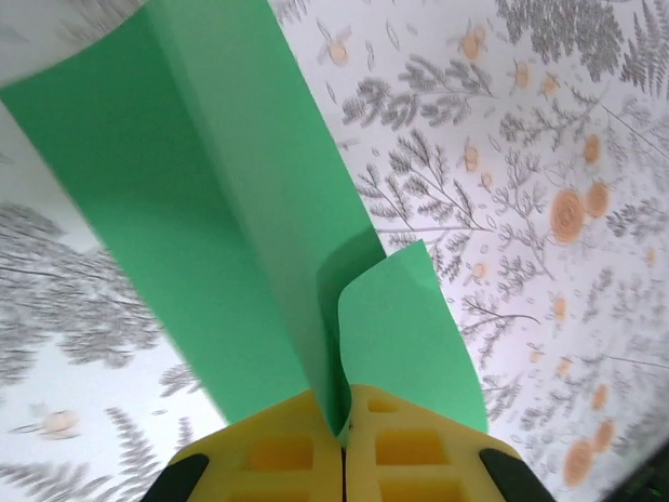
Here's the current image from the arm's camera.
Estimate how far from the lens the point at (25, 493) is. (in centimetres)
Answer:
14.8 centimetres.
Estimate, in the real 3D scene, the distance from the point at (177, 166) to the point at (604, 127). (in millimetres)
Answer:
311 millimetres.
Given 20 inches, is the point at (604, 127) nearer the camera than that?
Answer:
Yes.
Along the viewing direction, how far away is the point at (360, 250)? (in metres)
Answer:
0.212 metres.
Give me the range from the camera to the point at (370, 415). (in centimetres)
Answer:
7.4 centimetres.
